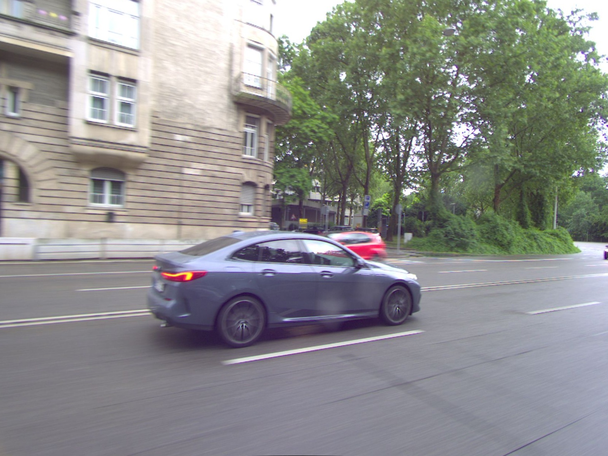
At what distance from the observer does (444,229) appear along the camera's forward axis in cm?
3080

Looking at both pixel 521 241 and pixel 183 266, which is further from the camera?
pixel 521 241

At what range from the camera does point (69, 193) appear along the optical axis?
1594cm

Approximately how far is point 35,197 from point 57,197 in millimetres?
735

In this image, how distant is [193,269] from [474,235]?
3178 cm

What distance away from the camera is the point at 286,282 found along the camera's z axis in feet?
16.4

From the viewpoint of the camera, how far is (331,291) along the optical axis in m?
5.39

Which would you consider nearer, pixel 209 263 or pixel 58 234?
pixel 209 263

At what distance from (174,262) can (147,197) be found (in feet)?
47.6

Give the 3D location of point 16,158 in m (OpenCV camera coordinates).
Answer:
(-11.60, -2.68, 14.97)

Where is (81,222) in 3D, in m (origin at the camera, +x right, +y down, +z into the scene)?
(-9.70, -0.21, 16.20)

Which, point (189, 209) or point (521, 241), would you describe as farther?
point (521, 241)

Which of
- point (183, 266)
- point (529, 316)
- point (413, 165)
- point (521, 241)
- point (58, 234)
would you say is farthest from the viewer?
point (413, 165)

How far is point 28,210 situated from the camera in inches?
597

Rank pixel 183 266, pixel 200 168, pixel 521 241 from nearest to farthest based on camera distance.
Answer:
pixel 183 266, pixel 200 168, pixel 521 241

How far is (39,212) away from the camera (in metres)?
15.4

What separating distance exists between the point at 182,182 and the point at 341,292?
14759 millimetres

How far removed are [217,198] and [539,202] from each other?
4534 centimetres

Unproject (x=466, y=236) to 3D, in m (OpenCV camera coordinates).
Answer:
(12.86, 0.65, 29.87)

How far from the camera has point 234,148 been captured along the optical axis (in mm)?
19638

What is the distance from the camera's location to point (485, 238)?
106 feet

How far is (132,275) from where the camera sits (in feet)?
13.2

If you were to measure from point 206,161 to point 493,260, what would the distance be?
15.8 metres
